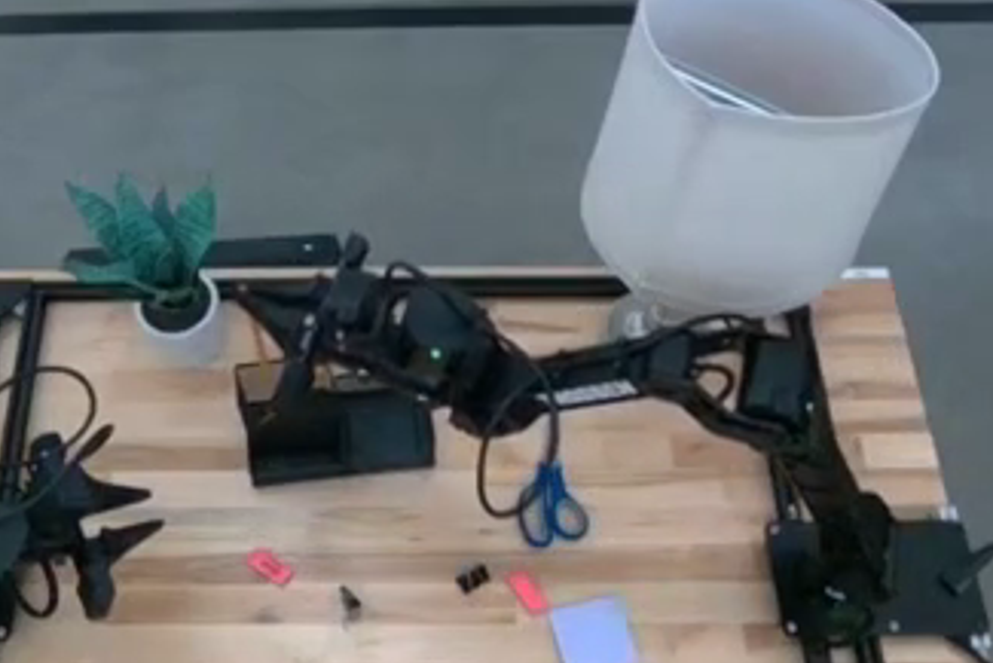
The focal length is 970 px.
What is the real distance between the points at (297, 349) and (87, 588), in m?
0.283
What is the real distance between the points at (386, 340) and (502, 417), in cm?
12.4
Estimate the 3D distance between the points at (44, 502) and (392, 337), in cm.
34.2
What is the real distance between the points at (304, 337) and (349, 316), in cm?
7.8
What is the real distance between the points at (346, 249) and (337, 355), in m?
0.100
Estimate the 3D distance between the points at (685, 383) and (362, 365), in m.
0.285
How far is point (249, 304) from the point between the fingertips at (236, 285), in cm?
2.1
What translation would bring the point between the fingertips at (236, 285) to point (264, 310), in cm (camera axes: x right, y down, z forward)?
2.7, 2.4, -1.3
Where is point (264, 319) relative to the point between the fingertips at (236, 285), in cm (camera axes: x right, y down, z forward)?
2.5, 3.0, 0.2
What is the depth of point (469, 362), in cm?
84.8
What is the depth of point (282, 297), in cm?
88.9
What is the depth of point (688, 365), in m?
0.751
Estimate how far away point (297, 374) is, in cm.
83.7
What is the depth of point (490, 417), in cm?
87.3
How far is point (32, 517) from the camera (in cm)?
87.4
